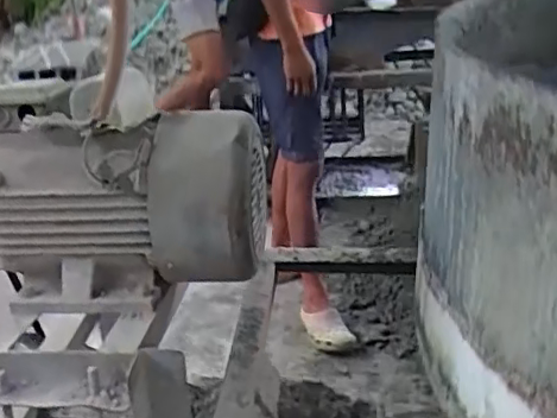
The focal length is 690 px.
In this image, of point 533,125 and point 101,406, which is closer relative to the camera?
point 533,125

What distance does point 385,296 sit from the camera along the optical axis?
2.411 m

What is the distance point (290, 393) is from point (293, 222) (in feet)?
3.933

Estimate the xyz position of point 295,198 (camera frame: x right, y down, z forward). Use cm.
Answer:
(5.5, -3.4, 231.5)

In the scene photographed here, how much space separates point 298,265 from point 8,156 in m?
0.730

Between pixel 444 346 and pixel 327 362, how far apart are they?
3.793ft

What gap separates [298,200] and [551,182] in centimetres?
163.7

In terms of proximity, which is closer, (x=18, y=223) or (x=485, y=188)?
(x=485, y=188)

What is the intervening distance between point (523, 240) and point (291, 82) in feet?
4.996

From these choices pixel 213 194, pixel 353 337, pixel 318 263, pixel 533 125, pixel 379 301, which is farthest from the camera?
pixel 379 301

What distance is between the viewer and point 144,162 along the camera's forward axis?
0.955 meters

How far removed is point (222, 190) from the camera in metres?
0.948

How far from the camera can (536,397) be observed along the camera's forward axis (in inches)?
31.22

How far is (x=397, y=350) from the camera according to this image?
7.099 ft

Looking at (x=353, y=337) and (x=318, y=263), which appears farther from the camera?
(x=353, y=337)

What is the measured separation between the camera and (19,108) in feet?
3.201

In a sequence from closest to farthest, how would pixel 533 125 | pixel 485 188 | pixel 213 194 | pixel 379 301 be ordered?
pixel 533 125, pixel 485 188, pixel 213 194, pixel 379 301

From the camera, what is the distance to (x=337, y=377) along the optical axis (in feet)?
6.867

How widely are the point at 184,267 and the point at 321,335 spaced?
1.188 m

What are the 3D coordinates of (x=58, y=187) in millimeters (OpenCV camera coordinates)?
(-315, -31, 970)

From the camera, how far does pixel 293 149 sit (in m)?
2.249

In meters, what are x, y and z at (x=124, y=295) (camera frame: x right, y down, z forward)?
(-0.226, 0.126, 0.997)

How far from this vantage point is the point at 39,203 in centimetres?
97.9
